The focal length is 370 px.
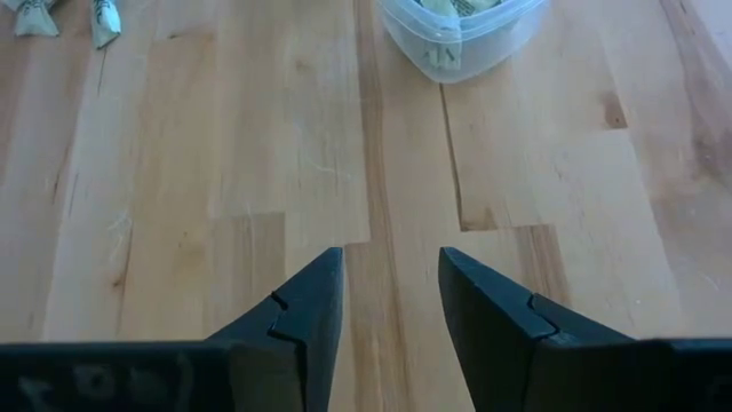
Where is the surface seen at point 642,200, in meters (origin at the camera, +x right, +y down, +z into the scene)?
(0.130, -0.002, 0.171)

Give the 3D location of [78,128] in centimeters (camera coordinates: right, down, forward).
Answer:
(-17.5, -4.7, 22.7)

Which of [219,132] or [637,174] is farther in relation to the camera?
[219,132]

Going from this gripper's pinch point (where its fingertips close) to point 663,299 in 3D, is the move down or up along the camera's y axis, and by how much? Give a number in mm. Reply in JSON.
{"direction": "down", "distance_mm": 22}

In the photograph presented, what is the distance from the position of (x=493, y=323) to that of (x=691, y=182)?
16.2 cm

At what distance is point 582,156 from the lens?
0.181m

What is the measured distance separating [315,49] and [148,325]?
17.6 cm

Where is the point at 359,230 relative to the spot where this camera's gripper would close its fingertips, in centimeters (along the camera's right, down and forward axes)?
(-1.2, -0.6, 7.7)

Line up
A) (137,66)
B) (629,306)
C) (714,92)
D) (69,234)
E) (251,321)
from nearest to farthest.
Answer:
(251,321), (629,306), (714,92), (69,234), (137,66)

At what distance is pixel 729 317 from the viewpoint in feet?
0.506

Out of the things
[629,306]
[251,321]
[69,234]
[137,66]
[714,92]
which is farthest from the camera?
[137,66]

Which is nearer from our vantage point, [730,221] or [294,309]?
[294,309]

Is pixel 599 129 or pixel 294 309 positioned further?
pixel 599 129

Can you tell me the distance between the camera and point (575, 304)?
163mm

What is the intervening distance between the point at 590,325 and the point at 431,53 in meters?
0.157

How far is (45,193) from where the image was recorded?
0.217 meters

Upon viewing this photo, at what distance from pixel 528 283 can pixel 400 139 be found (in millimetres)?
94

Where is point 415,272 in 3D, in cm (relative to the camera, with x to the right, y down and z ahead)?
(2.5, 3.2, 17.7)

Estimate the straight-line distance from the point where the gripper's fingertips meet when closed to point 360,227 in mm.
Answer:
79

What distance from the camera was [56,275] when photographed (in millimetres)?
202

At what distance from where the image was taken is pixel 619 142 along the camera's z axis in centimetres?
18.0

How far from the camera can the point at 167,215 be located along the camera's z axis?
0.203 meters

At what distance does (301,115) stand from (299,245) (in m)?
0.074

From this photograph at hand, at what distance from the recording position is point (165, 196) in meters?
0.206

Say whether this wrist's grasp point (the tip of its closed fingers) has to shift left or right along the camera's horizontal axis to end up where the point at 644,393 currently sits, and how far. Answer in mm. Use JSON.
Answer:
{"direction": "right", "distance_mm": 21}

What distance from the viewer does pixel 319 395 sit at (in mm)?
75

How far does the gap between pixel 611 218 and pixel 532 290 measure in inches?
1.99
